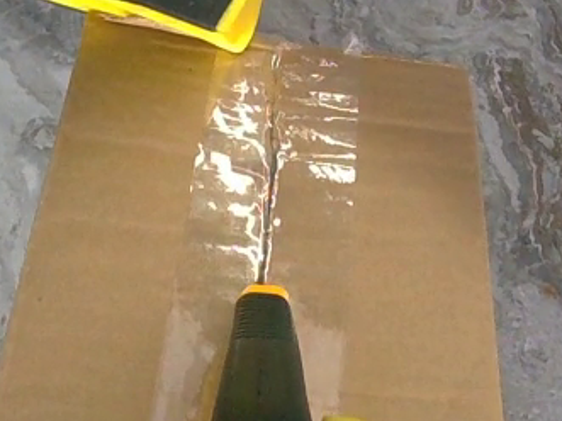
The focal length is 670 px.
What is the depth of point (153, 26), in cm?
21.6
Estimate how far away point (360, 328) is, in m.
0.177
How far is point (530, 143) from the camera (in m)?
0.413
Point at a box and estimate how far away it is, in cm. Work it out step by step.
Pixel: (185, 138)
Edge pixels: (26, 259), (484, 235)
Apparent size = √((484 − 26)² + (259 − 235)²) = 459 px
Real size ≈ 13.0 cm
Depth = focal length × real size / apparent size = 670 × 13.0 / 459 = 19.0 cm
